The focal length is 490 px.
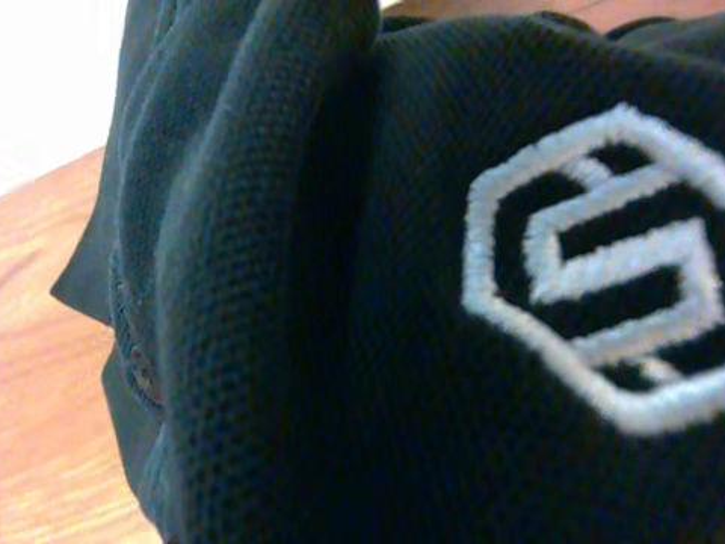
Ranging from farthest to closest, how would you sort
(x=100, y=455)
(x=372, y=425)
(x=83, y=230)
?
(x=83, y=230), (x=100, y=455), (x=372, y=425)

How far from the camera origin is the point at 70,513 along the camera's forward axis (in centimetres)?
32.3

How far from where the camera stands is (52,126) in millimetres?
335

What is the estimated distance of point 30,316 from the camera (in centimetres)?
35.6

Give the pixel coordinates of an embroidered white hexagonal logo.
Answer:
(635, 272)

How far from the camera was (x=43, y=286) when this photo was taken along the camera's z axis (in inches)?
14.13

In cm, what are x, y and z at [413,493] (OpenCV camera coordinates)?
(0.6, 2.7, 6.2)

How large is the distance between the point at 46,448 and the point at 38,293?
0.115m

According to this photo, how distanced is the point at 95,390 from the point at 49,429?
4.7cm

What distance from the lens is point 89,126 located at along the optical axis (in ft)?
1.145

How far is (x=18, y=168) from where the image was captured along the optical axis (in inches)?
14.15

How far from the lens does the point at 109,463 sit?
0.325 meters

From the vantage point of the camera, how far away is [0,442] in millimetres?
341

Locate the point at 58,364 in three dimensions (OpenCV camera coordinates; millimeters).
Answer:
(-227, 69, 345)

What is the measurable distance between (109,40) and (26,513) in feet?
1.081

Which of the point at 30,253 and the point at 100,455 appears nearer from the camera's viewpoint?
the point at 100,455
